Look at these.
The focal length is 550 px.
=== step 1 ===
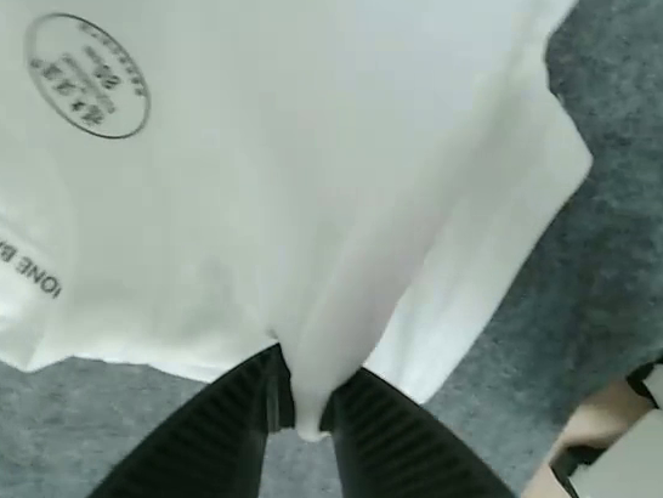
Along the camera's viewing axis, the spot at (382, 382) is 11.5 centimetres out.
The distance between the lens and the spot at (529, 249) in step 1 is 18.7 centimetres.
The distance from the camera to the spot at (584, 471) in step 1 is 20.9 centimetres.
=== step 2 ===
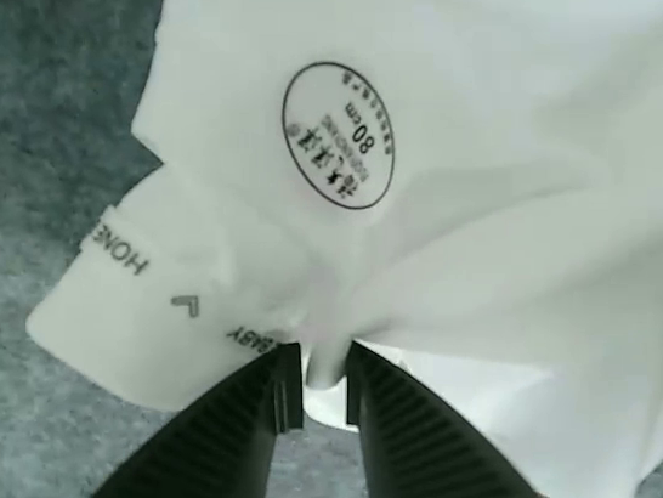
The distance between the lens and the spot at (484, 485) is 9.7 centimetres.
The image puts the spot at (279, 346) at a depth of 14.7 centimetres.
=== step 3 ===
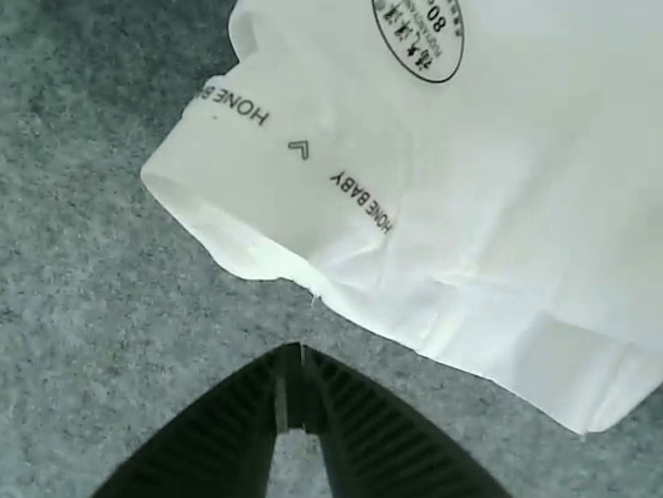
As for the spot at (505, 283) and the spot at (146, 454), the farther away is the spot at (505, 283).
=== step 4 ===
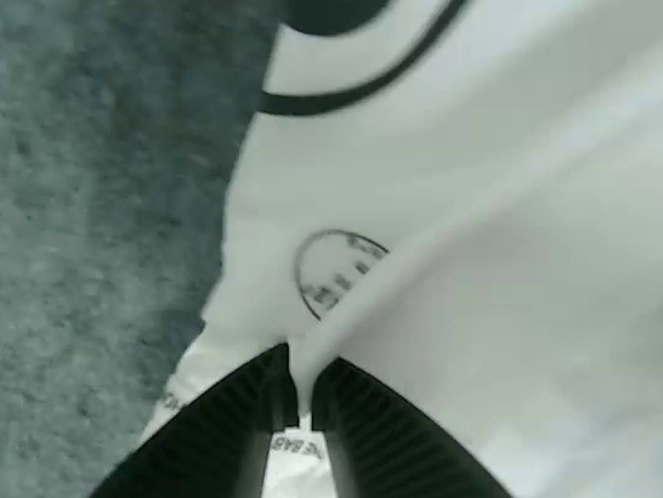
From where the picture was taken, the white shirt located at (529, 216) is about 14.0 centimetres away.
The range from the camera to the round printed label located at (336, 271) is 14.7 centimetres.
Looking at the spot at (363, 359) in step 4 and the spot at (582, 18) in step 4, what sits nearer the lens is the spot at (582, 18) in step 4.
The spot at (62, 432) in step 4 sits 17.4 centimetres from the camera.
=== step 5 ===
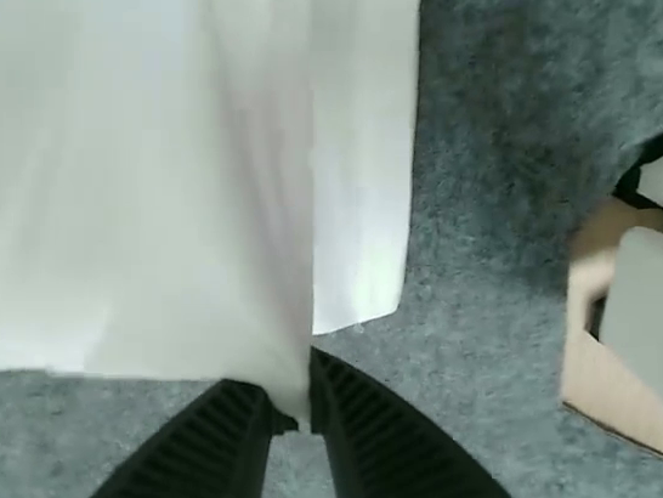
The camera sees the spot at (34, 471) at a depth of 20.6 centimetres.
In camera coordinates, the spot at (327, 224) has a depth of 17.0 centimetres.
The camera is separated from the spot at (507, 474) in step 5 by 21.8 centimetres.
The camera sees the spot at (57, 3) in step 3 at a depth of 14.9 centimetres.
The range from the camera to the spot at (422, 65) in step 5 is 16.2 centimetres.
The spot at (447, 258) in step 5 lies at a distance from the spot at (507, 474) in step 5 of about 10.2 centimetres.
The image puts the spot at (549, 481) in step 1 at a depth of 23.1 centimetres.
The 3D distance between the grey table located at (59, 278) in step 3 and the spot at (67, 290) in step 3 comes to 0.5 centimetres.
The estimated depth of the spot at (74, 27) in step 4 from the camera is 13.7 centimetres.
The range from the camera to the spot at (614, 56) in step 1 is 17.3 centimetres.
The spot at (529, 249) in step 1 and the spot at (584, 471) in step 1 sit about 9.3 centimetres from each other.
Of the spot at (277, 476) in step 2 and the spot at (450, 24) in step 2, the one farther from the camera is the spot at (277, 476) in step 2.
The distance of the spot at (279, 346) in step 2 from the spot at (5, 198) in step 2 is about 7.5 centimetres.
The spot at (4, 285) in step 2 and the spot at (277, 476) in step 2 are 9.4 centimetres apart.
